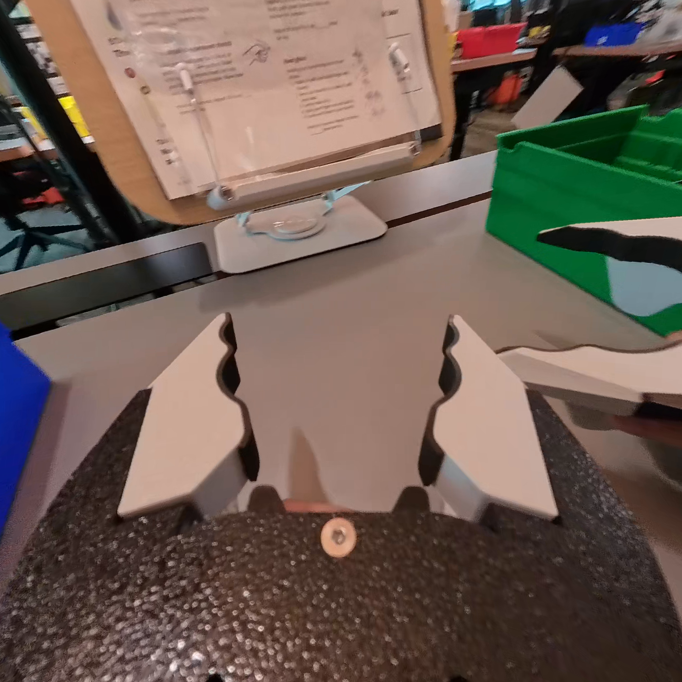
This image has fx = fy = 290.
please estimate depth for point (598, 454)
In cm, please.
I'd say 17.5 cm.

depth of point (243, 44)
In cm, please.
It's 23.1 cm away.

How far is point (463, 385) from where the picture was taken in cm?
8.8 cm, roughly.

